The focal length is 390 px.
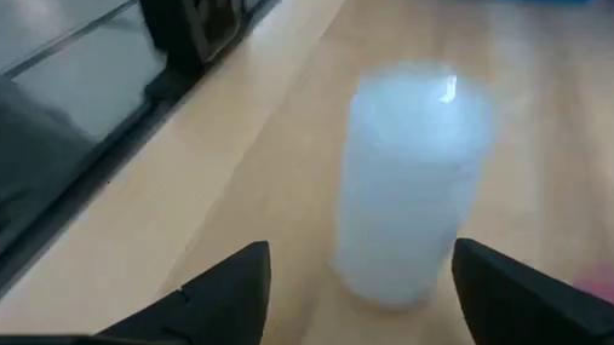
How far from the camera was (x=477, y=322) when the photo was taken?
3.51 inches

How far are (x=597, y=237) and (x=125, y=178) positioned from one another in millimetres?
174

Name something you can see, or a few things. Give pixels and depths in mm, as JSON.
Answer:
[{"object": "upright white bottle", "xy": [409, 187], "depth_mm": 78}]

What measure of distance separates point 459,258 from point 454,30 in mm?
183

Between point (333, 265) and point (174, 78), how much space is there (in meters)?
0.134

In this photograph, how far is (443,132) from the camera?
7.6cm

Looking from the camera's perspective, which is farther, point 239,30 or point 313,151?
point 239,30

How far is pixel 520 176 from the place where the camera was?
0.151 metres

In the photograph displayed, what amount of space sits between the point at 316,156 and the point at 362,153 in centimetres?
7.9

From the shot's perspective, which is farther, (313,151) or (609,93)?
(609,93)

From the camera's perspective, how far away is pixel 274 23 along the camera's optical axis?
0.811ft

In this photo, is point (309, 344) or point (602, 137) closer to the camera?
point (309, 344)

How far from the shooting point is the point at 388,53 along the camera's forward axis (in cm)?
21.9

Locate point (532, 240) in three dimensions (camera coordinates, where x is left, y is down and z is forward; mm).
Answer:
(-77, 23, 130)

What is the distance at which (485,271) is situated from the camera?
3.38 inches

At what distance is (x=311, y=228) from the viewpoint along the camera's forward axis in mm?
136

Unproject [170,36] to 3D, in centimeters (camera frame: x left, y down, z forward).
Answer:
(6.5, -6.4, 19.1)

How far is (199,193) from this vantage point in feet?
0.489
